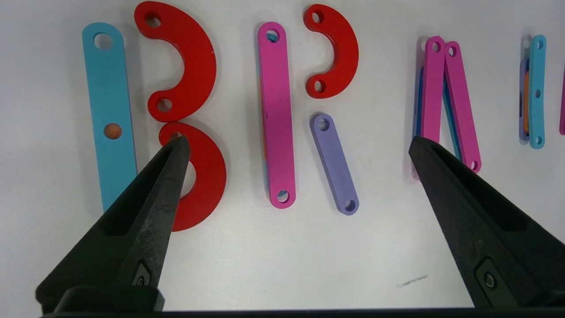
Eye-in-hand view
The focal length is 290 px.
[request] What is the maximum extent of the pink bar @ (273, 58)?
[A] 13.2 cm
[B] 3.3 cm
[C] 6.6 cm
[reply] A
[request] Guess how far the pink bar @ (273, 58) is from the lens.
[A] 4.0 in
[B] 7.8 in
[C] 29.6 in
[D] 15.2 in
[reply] B
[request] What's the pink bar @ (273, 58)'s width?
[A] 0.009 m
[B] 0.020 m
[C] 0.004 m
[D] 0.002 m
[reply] B
